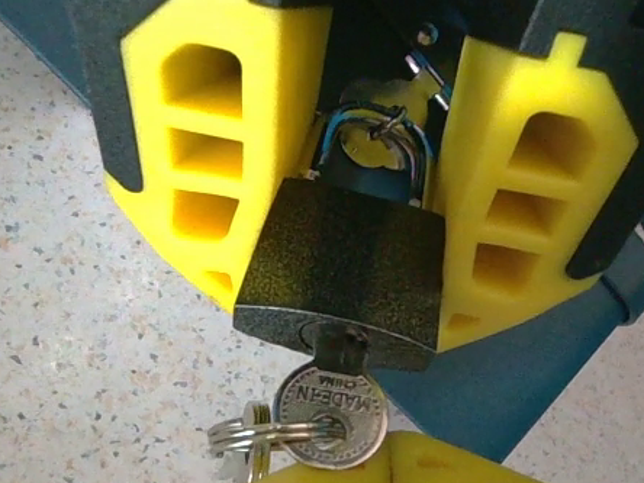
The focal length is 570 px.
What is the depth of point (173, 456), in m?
0.193
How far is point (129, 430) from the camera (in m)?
0.188
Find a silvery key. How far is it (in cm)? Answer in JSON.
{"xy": [329, 415], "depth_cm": 7.6}
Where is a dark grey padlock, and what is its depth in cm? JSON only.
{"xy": [345, 267], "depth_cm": 7.7}
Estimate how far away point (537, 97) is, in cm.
6.4
